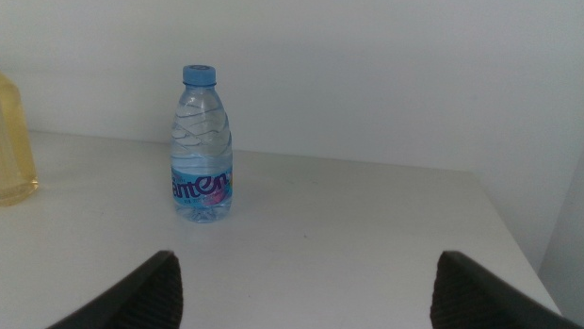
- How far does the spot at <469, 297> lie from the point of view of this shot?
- 9.8cm
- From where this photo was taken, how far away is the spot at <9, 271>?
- 38.4cm
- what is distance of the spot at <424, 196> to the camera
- 58.1cm
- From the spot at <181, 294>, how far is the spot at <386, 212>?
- 44.1cm
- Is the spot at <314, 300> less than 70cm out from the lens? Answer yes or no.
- yes
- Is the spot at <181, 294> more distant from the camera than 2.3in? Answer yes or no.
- yes
